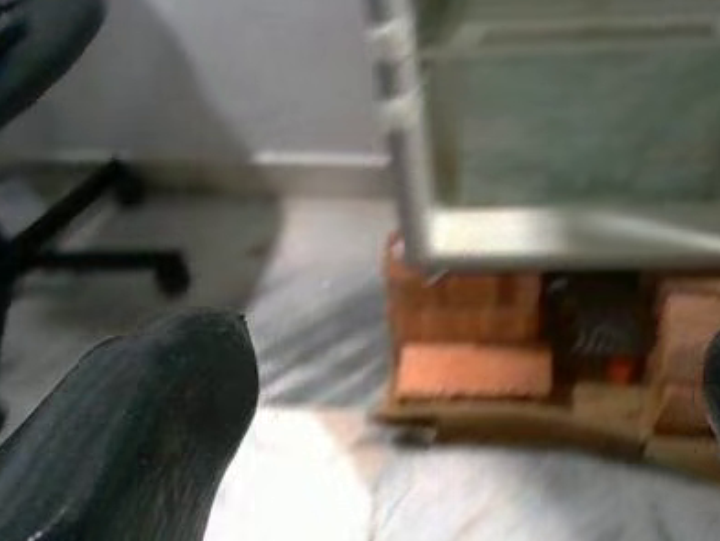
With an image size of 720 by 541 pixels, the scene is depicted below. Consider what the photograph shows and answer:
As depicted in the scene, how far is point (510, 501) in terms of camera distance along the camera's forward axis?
911mm

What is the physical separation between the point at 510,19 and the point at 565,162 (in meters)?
0.19

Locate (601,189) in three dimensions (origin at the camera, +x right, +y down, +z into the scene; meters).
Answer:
(0.306, -0.102, 0.924)

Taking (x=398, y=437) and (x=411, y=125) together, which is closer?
(x=411, y=125)

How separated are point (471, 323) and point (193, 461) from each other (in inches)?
37.28

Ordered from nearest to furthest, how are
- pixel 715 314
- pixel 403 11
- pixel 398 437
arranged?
pixel 403 11, pixel 715 314, pixel 398 437

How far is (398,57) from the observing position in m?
0.76

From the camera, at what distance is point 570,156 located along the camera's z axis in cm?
90.3

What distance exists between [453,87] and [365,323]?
0.44 meters

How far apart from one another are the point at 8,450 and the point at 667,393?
2.941 feet

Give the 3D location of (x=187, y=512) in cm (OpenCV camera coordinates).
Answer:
(-1.9, 2.7, 8.4)

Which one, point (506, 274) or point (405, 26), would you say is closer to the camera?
point (405, 26)

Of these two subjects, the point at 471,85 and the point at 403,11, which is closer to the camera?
the point at 403,11

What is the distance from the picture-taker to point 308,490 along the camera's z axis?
0.98 m

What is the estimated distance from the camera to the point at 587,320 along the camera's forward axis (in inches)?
43.31

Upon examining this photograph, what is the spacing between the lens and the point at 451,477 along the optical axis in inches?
37.49

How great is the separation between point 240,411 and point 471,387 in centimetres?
90.0

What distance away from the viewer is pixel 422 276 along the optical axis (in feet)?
3.10

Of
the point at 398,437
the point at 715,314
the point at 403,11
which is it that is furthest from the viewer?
the point at 398,437

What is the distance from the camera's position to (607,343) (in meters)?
1.06

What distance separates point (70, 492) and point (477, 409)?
3.020 feet

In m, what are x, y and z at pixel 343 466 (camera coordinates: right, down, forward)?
(-0.022, 0.263, 0.993)

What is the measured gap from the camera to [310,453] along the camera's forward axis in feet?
3.34
